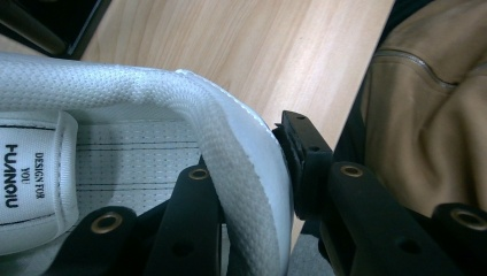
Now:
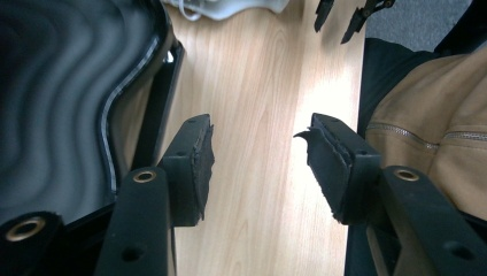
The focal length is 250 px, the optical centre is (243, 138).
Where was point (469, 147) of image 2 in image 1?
out of view
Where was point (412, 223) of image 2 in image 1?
on the gripper
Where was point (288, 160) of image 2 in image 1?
[300, 27]
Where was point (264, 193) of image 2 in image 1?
[260, 56]
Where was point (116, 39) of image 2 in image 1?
out of view
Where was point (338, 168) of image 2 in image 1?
on the gripper
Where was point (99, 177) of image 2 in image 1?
out of view
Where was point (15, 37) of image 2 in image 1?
out of view
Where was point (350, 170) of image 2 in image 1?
on the gripper
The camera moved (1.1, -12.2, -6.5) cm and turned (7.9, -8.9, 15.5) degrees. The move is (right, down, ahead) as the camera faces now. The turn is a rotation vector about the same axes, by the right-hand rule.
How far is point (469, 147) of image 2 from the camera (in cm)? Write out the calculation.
Match in image 1: out of view, so can't triangulate
Depth ≈ 27.0 cm
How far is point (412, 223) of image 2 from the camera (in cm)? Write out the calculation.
Match in image 1: it moves with the camera, so can't triangulate
Depth ≈ 5.6 cm
